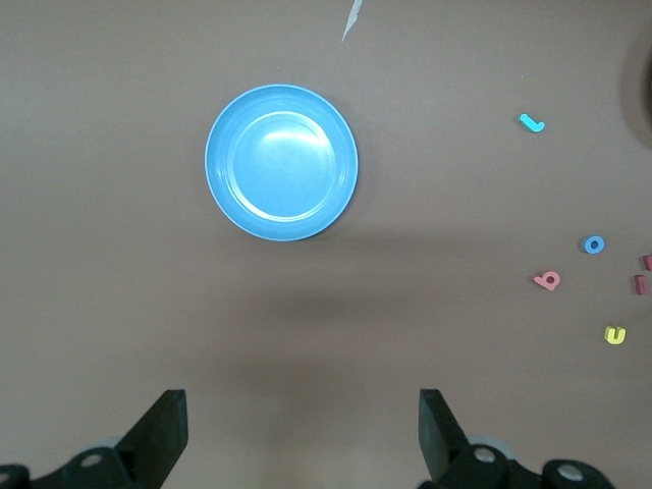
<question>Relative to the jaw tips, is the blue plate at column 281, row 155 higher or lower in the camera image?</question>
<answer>higher</answer>
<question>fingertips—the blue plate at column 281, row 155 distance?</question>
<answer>406 millimetres</answer>
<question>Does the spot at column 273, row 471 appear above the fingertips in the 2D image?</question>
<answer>no</answer>
